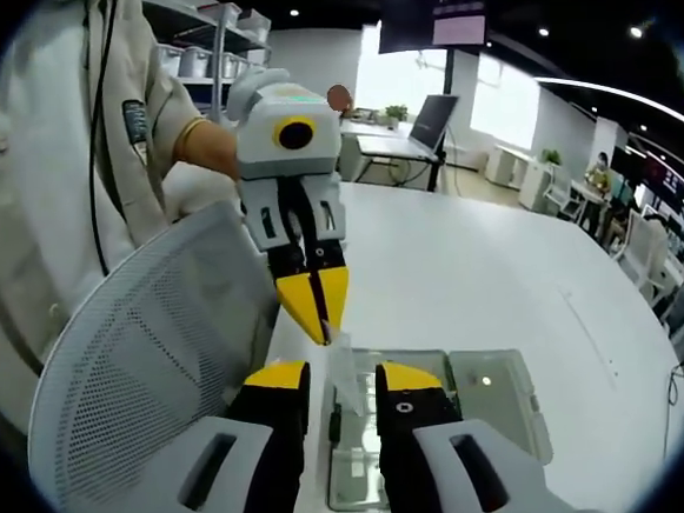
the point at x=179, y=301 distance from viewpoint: 0.21 m
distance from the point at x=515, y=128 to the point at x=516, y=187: 1.29 m
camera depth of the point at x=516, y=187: 3.54 m
